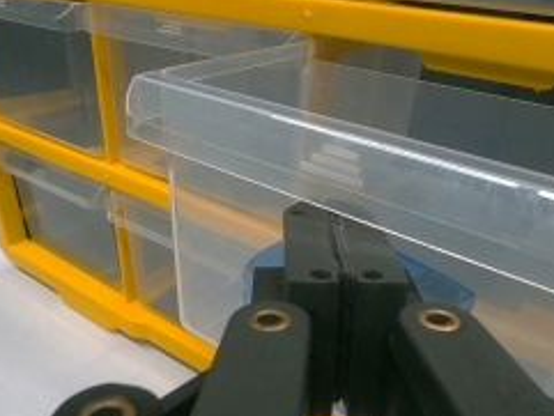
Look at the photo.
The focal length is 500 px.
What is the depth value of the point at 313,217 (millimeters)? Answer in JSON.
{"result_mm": 109}
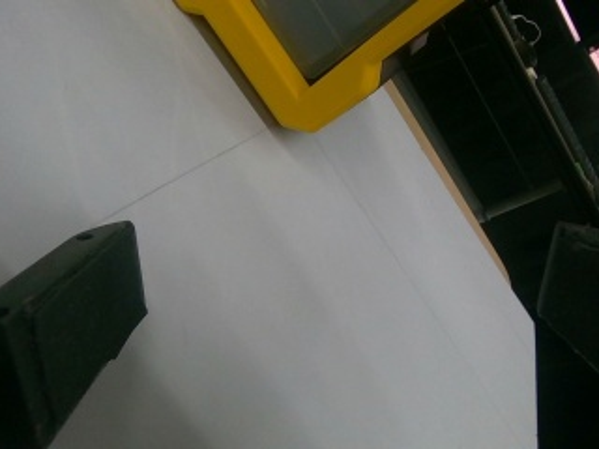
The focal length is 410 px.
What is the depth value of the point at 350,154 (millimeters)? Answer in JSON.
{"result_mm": 248}
